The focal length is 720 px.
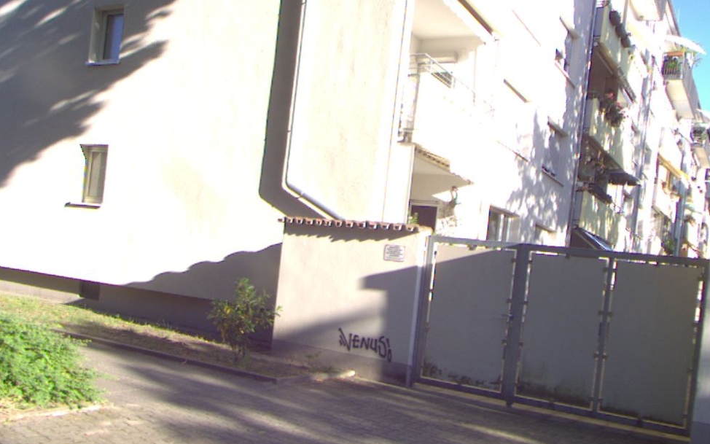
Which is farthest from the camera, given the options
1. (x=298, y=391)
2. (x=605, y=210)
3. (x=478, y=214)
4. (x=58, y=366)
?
(x=605, y=210)

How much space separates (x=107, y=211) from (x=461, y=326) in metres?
8.16

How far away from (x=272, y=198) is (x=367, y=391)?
463cm

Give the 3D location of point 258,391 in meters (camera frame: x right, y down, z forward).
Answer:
(-1.03, 1.75, 7.58)

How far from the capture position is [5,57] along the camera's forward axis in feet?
53.0

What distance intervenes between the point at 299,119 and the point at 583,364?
6124mm

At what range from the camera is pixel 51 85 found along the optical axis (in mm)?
15282

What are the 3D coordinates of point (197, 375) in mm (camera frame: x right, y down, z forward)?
(-1825, 1709, 8221)

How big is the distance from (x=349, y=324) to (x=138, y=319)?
216 inches

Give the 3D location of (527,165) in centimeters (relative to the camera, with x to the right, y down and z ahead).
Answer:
(421, -130, 1776)

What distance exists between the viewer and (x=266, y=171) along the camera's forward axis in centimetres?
1226

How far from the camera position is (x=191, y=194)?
514 inches

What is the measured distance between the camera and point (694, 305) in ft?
25.1

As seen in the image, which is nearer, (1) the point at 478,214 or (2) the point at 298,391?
(2) the point at 298,391

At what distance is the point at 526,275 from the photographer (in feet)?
28.1

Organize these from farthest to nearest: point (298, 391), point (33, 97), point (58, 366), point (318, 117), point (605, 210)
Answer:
point (605, 210)
point (33, 97)
point (318, 117)
point (298, 391)
point (58, 366)

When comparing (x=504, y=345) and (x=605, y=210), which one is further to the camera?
(x=605, y=210)

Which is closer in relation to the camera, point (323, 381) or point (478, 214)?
point (323, 381)

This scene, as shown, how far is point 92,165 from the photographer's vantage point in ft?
48.6

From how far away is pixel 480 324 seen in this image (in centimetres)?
882

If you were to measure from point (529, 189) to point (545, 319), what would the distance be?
395 inches

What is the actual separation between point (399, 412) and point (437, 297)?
2107 millimetres

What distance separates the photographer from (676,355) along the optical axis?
25.2 feet
